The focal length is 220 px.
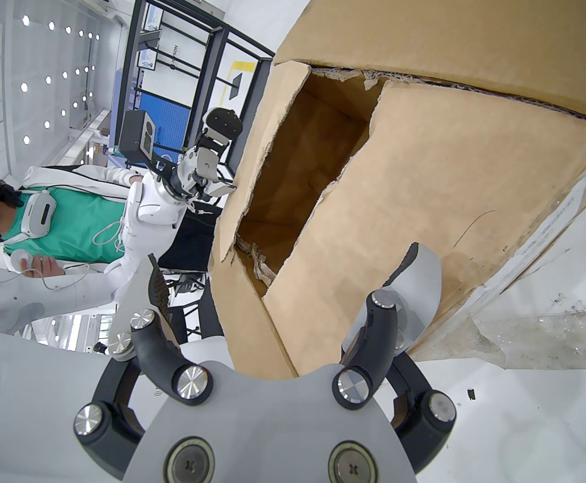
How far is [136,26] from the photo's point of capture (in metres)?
0.824

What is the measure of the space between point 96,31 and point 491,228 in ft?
22.309

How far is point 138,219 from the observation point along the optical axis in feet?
1.472

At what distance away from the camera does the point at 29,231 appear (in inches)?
27.03

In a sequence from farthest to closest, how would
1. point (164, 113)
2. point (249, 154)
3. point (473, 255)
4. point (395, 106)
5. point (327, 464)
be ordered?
point (164, 113), point (249, 154), point (395, 106), point (473, 255), point (327, 464)

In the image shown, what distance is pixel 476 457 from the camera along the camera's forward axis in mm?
188

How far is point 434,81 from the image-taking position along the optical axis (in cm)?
11.8

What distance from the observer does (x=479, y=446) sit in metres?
0.188

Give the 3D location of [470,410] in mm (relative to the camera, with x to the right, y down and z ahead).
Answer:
(201, 174, 200)

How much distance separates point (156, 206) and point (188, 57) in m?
3.754

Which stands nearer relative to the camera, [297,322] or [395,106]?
[395,106]

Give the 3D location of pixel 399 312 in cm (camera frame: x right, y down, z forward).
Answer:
(4.8, 2.9, 8.3)

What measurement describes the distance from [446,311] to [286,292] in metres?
0.138

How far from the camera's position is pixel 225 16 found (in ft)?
9.430

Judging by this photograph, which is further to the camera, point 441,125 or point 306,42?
point 306,42

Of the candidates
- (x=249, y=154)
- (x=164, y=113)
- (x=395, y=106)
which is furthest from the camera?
(x=164, y=113)

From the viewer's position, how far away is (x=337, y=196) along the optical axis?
0.587ft

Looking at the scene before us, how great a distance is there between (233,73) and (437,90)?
2934 millimetres

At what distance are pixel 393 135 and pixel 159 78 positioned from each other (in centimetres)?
387.7

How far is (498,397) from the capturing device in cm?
18.3

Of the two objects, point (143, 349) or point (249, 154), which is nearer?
point (143, 349)

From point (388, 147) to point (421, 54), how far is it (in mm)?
56

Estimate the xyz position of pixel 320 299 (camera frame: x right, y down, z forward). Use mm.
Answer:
(36, 51, 183)
